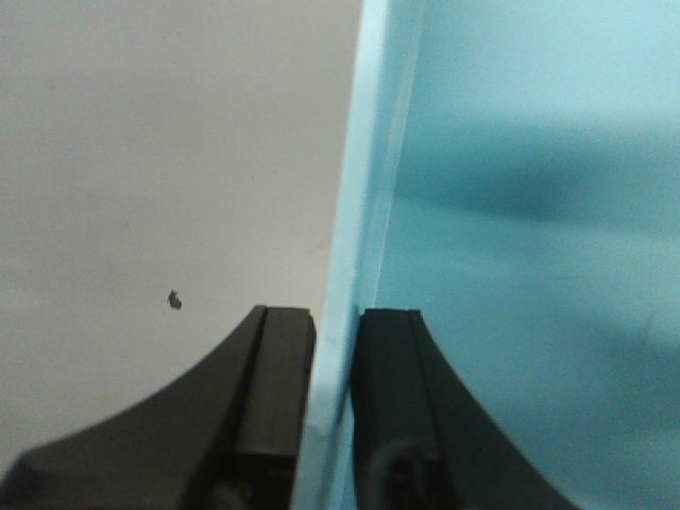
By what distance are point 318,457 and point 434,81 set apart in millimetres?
150

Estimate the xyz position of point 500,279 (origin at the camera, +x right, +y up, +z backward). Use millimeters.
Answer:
(61, -17, -185)

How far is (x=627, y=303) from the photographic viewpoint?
7.00 inches

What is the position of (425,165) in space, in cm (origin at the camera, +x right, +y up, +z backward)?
(3.7, 2.5, -19.9)

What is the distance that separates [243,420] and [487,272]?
0.129 metres

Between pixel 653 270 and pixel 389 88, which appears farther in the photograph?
pixel 653 270

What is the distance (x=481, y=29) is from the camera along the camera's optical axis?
18.3cm

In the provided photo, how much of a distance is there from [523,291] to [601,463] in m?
0.065

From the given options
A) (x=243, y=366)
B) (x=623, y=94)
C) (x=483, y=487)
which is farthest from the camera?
(x=623, y=94)

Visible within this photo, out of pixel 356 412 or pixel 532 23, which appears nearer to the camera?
pixel 356 412

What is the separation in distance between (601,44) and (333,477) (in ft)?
0.515

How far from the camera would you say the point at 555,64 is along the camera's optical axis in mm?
177

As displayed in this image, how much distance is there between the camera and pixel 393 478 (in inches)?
2.78

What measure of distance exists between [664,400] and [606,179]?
0.079 meters

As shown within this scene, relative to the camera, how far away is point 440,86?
19.2 centimetres

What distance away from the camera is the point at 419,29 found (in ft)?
0.616

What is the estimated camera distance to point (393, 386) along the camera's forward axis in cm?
8.3

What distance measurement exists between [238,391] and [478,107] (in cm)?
14.4

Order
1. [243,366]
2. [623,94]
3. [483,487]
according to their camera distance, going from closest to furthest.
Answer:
[483,487] → [243,366] → [623,94]

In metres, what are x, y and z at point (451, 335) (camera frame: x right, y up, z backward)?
(0.045, -0.038, -0.191)

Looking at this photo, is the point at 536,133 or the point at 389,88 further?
the point at 536,133

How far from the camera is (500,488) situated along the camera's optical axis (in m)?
0.063

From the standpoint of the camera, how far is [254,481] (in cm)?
7.5
